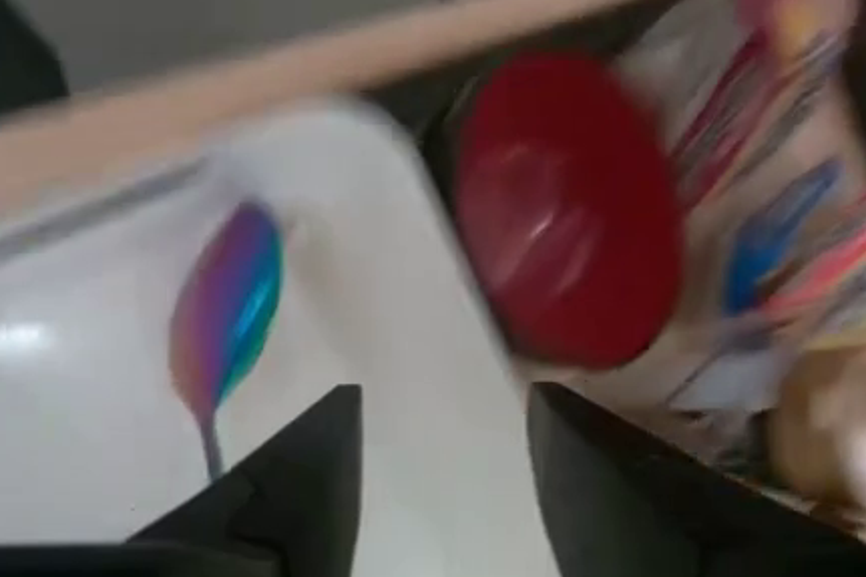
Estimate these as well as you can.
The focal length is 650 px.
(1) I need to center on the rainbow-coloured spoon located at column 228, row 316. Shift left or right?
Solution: Left
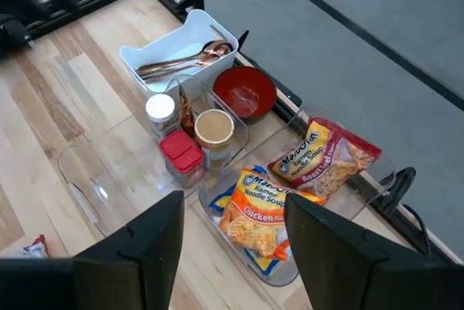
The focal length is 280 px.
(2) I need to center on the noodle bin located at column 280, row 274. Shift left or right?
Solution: Right
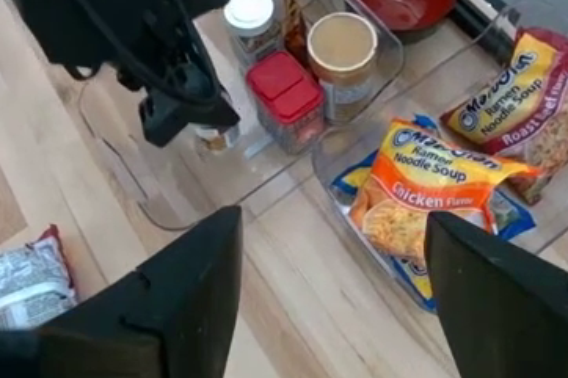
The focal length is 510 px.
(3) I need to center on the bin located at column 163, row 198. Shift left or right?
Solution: Left
